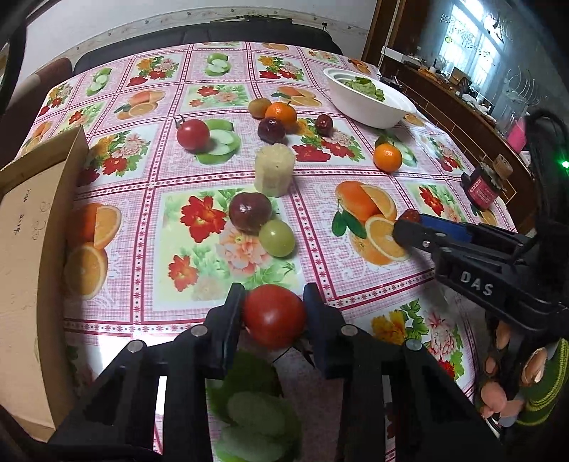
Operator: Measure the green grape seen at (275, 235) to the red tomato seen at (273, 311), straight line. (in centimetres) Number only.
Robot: 5.1
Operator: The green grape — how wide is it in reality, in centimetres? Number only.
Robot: 2.1
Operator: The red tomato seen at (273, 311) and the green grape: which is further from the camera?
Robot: green grape
